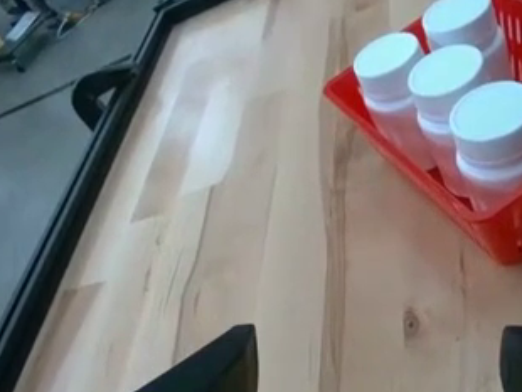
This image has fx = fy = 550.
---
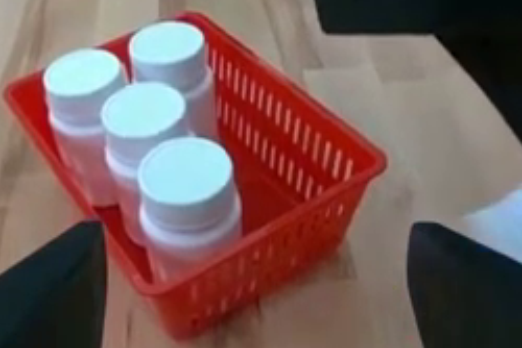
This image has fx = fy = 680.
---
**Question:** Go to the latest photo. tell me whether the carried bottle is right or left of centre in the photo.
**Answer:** left

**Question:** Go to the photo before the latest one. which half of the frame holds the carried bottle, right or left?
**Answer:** right

